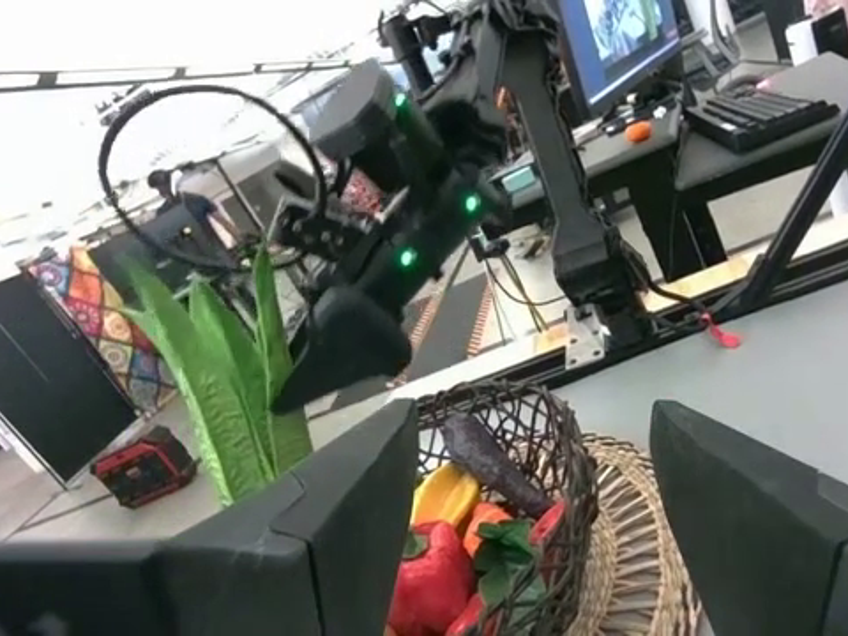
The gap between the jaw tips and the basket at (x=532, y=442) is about 423 millimetres.
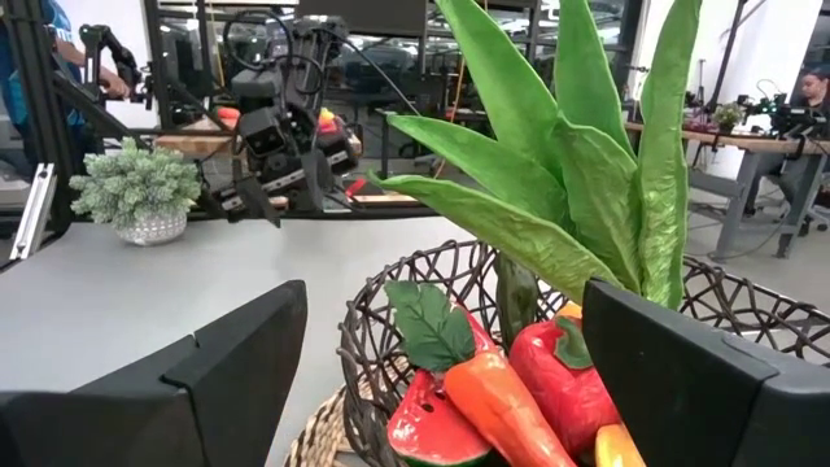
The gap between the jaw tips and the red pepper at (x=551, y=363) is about 174 millimetres.
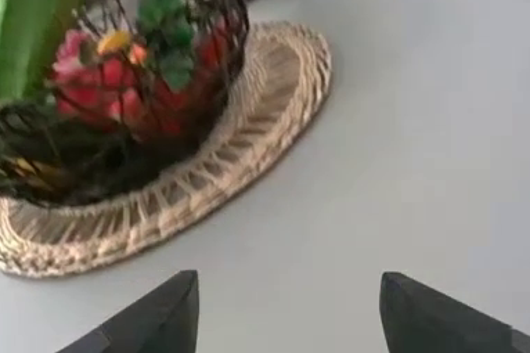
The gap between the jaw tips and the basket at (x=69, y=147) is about 241 millimetres.
